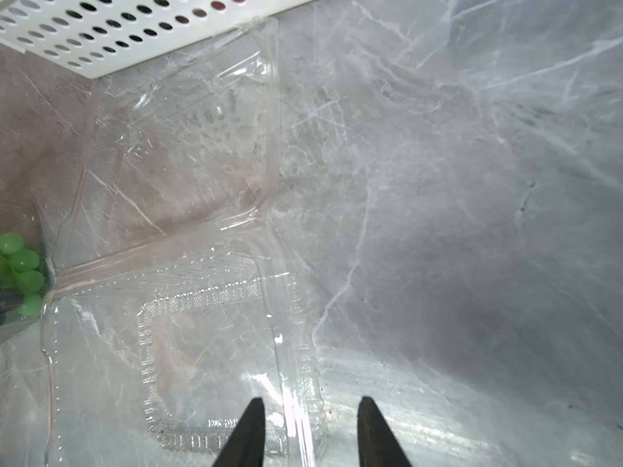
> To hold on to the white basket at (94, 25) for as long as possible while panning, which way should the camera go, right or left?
left
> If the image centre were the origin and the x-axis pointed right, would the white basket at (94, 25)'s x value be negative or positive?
negative
